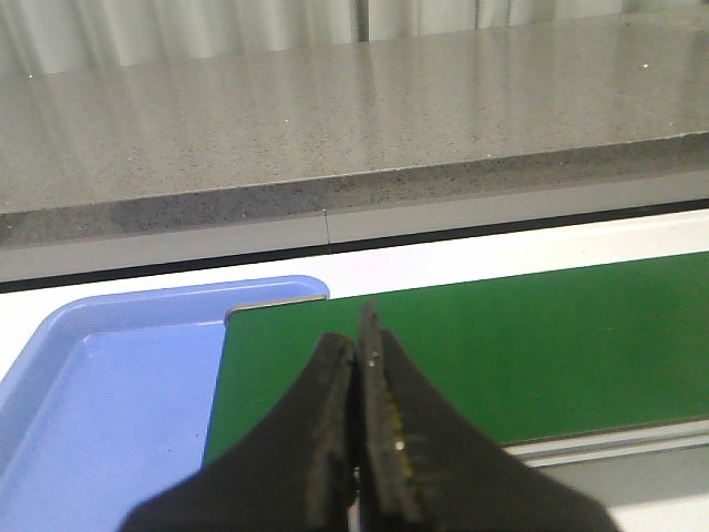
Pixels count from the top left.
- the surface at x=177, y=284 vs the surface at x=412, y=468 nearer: the surface at x=412, y=468
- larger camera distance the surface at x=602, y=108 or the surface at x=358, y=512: the surface at x=602, y=108
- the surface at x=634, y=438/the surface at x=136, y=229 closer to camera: the surface at x=634, y=438
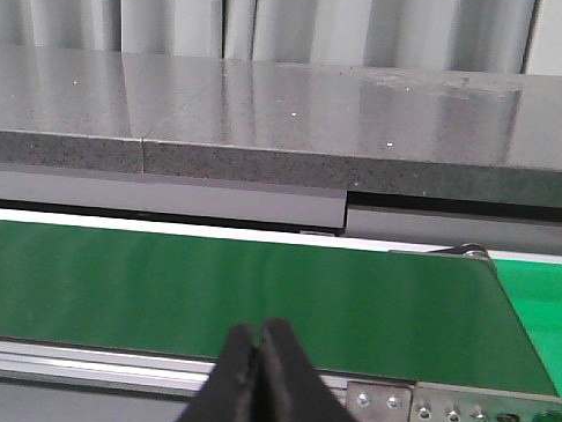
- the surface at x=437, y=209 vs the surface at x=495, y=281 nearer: the surface at x=495, y=281
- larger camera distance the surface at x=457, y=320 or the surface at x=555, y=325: the surface at x=555, y=325
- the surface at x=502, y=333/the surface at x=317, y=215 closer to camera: the surface at x=502, y=333
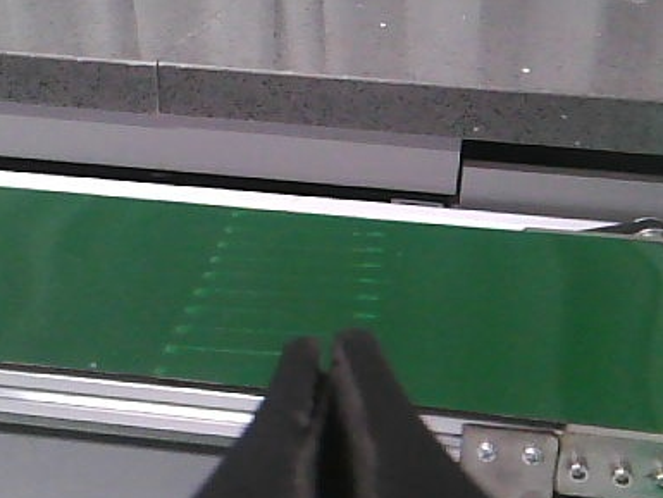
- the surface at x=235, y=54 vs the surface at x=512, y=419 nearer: the surface at x=512, y=419
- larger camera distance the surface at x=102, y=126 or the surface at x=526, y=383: the surface at x=102, y=126
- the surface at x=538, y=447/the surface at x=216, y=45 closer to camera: the surface at x=538, y=447
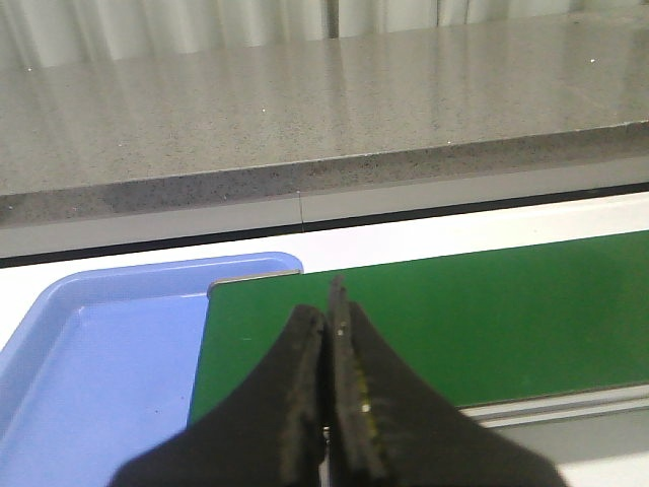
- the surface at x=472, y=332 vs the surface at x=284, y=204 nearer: the surface at x=472, y=332
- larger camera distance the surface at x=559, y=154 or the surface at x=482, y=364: the surface at x=559, y=154
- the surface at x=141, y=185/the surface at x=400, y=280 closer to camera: the surface at x=400, y=280
